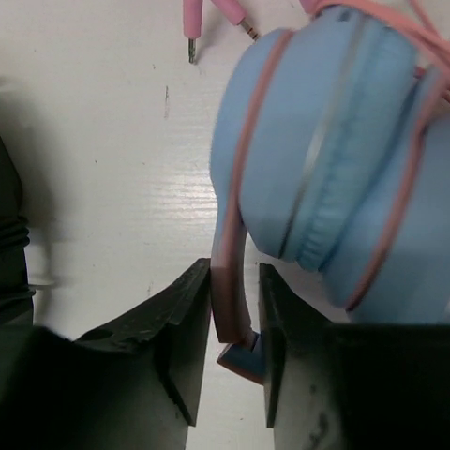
- With respect to the gripper, is the headphones at x=415, y=210 located on the left or on the right?
- right
